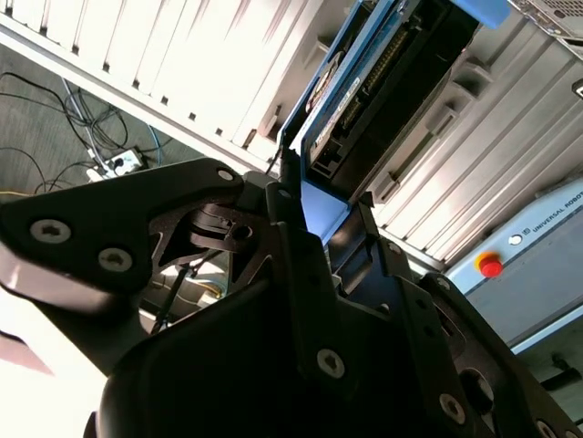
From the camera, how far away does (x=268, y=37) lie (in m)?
0.420

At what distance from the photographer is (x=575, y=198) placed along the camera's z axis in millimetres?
469

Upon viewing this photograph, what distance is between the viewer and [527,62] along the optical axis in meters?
0.420

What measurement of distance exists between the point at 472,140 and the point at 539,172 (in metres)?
0.110

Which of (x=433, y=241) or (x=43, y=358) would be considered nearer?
(x=43, y=358)

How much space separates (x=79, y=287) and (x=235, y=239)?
0.050 metres

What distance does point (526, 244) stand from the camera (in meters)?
0.504

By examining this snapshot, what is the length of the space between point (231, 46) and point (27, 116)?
129.1cm

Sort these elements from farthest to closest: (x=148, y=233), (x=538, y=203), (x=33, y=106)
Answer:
(x=33, y=106), (x=538, y=203), (x=148, y=233)

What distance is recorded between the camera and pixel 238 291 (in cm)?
8.2

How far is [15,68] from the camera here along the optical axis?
124.3cm

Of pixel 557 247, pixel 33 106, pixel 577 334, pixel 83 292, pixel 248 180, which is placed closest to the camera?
pixel 83 292

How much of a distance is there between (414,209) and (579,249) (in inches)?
9.59

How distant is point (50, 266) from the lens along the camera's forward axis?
0.062 m

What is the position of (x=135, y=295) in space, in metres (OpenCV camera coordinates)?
(-0.029, 0.015, 0.067)

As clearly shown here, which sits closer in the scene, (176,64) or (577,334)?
(176,64)

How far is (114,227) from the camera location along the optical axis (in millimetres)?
75

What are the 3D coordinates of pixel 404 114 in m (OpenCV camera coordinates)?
(0.042, -0.037, 0.131)

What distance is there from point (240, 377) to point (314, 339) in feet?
0.051

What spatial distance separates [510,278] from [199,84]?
521 mm

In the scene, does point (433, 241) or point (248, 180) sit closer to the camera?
point (248, 180)

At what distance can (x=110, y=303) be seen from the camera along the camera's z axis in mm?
65

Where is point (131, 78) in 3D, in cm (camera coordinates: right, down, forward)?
(-20.0, -17.4, 45.2)
